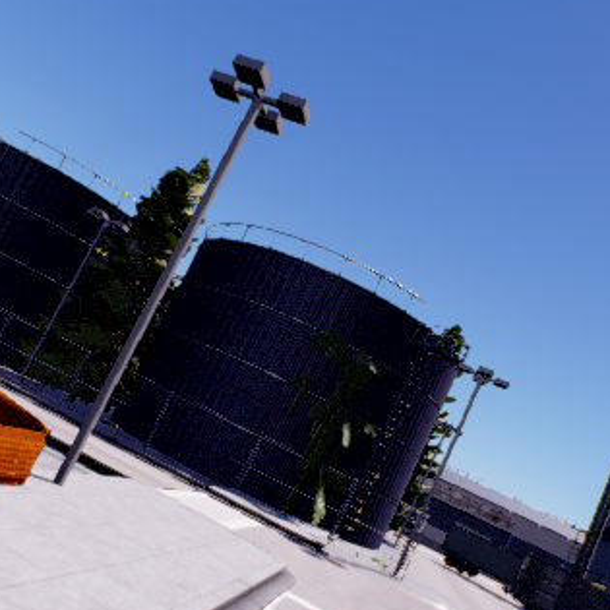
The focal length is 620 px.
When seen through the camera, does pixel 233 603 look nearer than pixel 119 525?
Yes

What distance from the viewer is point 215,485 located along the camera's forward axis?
28.6 m

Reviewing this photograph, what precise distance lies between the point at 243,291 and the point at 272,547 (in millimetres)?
16374

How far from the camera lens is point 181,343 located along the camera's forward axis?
33.9m

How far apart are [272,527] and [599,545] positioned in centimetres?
4449

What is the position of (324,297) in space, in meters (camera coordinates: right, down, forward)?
(0.92, -0.26, 32.43)

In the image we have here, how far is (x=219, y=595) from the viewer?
10141 mm

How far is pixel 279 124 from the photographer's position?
1564 cm

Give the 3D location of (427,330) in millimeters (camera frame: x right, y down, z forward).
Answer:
(6562, 1526, 34146)

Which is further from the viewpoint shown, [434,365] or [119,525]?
[434,365]

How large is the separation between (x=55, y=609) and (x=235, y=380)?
2497 centimetres

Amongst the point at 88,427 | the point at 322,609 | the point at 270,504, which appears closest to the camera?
the point at 88,427

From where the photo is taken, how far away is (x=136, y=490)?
53.3 ft

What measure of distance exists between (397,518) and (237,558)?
108ft

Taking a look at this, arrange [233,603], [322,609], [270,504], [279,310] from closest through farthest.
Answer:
1. [233,603]
2. [322,609]
3. [270,504]
4. [279,310]

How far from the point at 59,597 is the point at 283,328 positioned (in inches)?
995

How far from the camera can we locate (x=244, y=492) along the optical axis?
98.2 feet

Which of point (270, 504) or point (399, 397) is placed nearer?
point (270, 504)

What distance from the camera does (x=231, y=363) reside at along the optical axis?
105 ft

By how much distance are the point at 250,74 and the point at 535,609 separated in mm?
31650

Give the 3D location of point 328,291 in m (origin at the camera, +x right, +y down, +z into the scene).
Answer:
(1.12, -0.56, 32.53)

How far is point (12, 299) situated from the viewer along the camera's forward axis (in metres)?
37.2

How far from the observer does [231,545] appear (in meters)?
15.1
